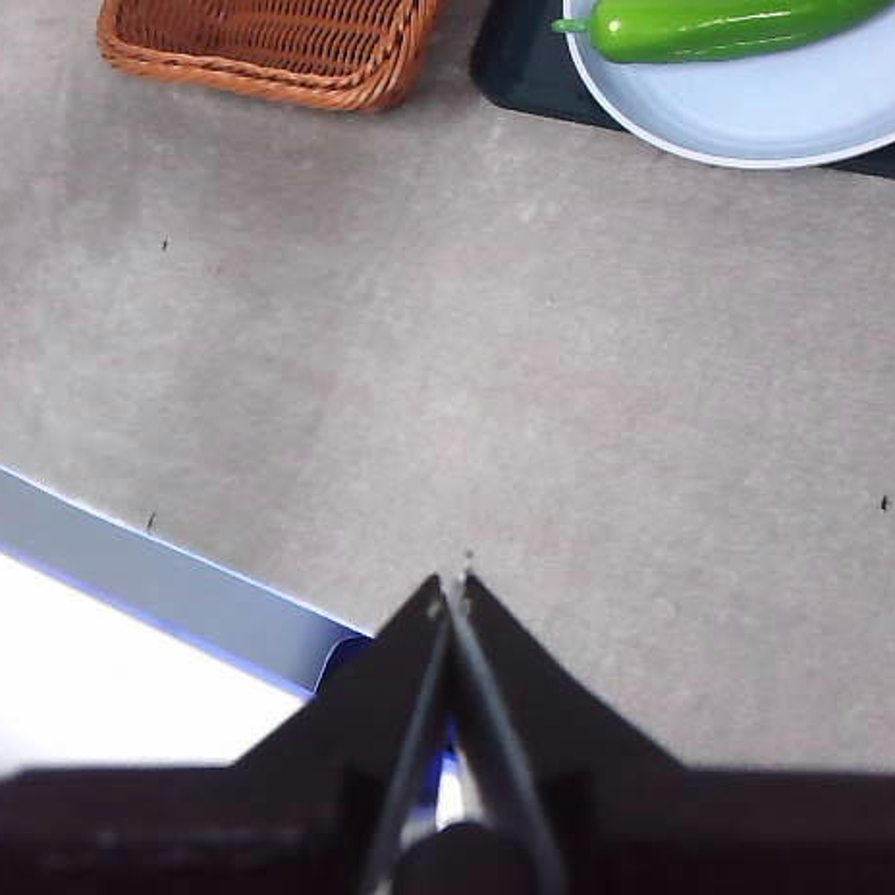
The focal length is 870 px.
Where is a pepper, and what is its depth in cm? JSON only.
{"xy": [726, 16], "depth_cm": 36.3}
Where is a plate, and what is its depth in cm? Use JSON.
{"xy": [822, 105], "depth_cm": 37.0}
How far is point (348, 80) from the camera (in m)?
0.394
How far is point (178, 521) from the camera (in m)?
0.451
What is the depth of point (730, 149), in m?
0.375
